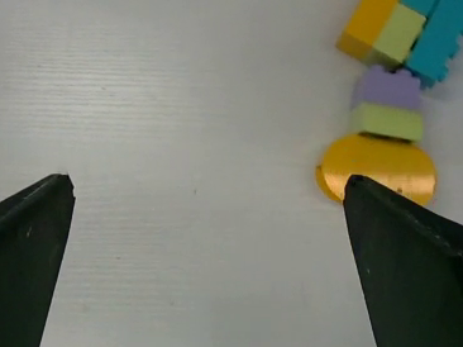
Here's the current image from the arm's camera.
Operator: Please estimate the real-world length of the yellow-green brick at [402, 29], taking its longest visible dimension.
Robot: 3.5 cm
Operator: What does the yellow-green brick at [402, 29] measure across?
Robot: 1.9 cm
Operator: Distance of the purple brick at [385, 88] relative to the yellow-green brick at [402, 29]?
Robot: 3.6 cm
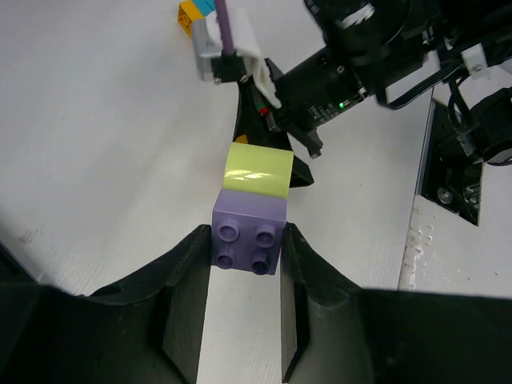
Operator: What does the yellow-green curved brick at [257, 170] measure across?
Robot: 3.0 cm
Operator: Distance of the purple brick at [248, 220] relative to the yellow-green curved brick at [257, 170]?
Robot: 2.8 cm
